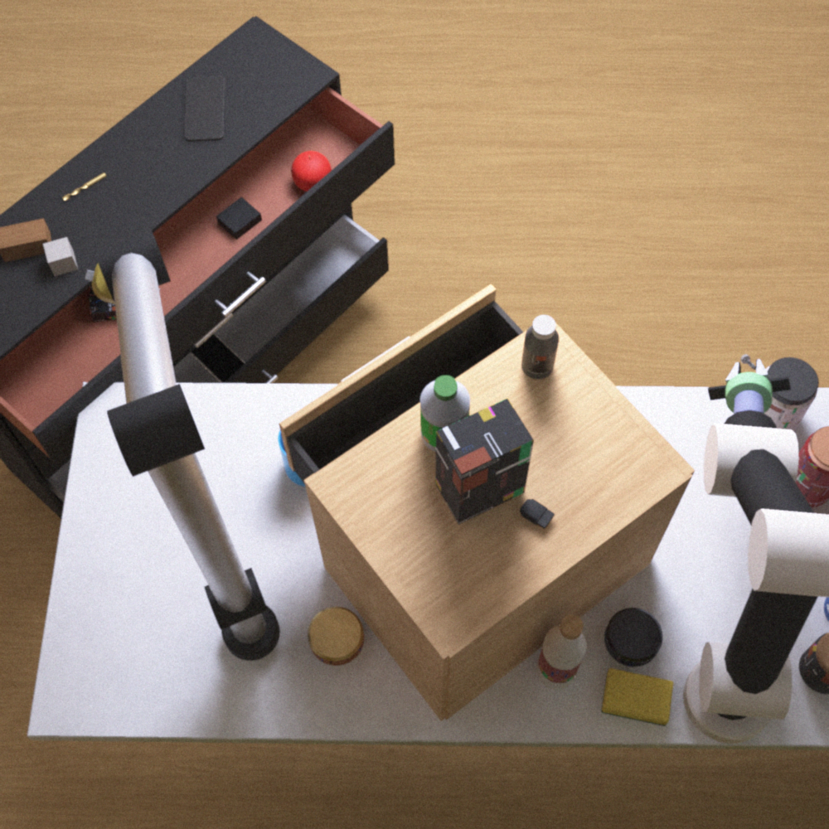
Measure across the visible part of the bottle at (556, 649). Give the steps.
Actual span: about 5.7 cm
Opposite edges: (542, 645), (582, 657)
Span in the image = sqrt((582 - 542)^2 + (657 - 645)^2) = 42 px
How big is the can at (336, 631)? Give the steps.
Actual span: about 8.8 cm
Opposite edges: (336, 607), (336, 665)
Span in the image = 665 - 607 = 58 px
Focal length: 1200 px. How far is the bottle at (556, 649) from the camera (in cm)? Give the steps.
Depth = focal length * actual span / span in the image = 1200 * 5.7 / 42 = 162.9 cm
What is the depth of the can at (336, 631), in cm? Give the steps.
Depth = focal length * actual span / span in the image = 1200 * 8.8 / 58 = 182.1 cm
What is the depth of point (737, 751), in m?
2.39
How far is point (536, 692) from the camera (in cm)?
180.8
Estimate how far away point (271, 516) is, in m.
1.94
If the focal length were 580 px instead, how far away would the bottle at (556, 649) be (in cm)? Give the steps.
Depth = focal length * actual span / span in the image = 580 * 5.7 / 42 = 78.7 cm
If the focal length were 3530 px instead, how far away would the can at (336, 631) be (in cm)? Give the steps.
Depth = focal length * actual span / span in the image = 3530 * 8.8 / 58 = 535.6 cm
